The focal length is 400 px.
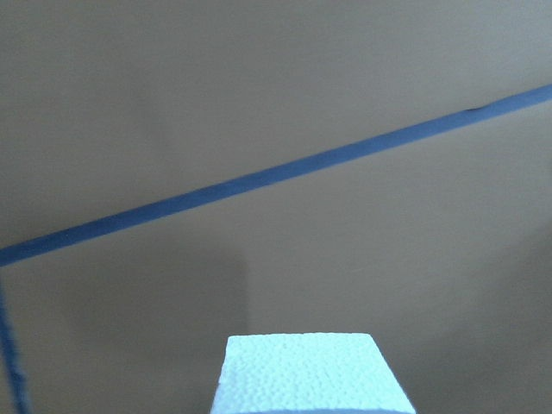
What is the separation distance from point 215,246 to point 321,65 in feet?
0.416

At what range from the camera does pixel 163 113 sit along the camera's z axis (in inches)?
9.25

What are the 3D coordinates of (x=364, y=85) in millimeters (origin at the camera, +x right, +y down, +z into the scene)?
(54, -76, 247)

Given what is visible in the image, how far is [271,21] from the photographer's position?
0.240 meters

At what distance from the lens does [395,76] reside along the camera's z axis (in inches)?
9.78

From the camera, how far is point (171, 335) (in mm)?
236

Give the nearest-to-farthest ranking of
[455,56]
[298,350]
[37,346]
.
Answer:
1. [298,350]
2. [37,346]
3. [455,56]

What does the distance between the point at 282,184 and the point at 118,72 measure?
0.377 ft

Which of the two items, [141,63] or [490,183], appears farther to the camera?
[490,183]

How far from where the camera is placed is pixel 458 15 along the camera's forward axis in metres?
0.252

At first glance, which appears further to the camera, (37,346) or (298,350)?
(37,346)

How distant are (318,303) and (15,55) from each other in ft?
0.744

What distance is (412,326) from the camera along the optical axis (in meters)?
0.251

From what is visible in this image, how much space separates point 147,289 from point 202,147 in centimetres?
8.9

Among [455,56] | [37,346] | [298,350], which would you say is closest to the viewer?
[298,350]

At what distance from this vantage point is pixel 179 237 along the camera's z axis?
0.776ft

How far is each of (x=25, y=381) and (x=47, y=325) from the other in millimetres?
34

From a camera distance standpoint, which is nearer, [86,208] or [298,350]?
[298,350]

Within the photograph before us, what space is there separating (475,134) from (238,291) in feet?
0.585

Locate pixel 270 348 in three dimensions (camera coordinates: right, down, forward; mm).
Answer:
(-2, 52, 152)

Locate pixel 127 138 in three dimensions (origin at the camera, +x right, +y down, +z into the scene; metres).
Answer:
(-0.087, -0.041, 0.233)

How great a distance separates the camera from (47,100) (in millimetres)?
228

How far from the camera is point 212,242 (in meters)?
0.238
